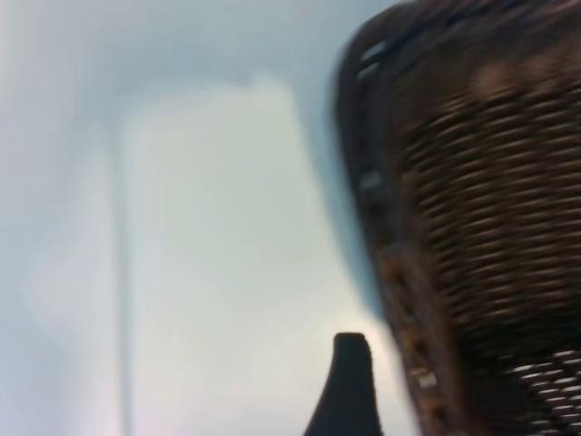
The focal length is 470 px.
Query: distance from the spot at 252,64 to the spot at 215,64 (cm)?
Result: 1.4 cm
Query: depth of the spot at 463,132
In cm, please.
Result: 18.3 cm
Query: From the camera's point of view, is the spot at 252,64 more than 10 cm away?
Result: yes
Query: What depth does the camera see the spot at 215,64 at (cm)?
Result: 17.2 cm
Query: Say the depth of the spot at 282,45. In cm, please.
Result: 17.1 cm
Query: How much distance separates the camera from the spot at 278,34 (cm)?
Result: 17.0 cm
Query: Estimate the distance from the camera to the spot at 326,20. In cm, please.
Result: 16.9 cm
